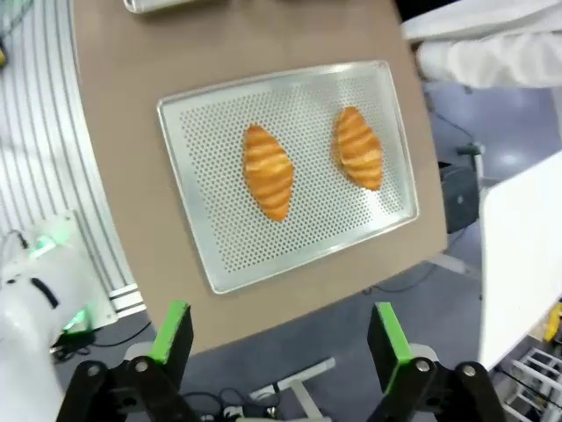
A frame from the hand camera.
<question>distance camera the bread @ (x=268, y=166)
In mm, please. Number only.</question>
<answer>443</answer>
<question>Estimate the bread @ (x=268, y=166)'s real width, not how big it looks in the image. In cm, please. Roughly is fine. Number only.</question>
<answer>7</answer>
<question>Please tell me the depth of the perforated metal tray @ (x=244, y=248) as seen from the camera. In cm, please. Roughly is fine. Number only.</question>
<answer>50</answer>
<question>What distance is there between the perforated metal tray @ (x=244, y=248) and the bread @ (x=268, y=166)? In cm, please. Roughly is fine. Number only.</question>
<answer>14</answer>
